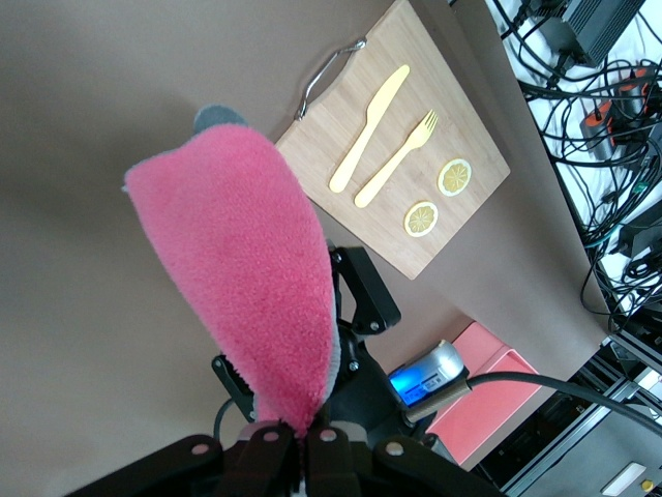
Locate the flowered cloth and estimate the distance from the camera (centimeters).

I can't see the flowered cloth here.

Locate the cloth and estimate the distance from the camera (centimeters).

<249, 291>, 13.2 centimetres

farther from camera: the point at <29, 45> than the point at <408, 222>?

no

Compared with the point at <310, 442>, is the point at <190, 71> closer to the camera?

no

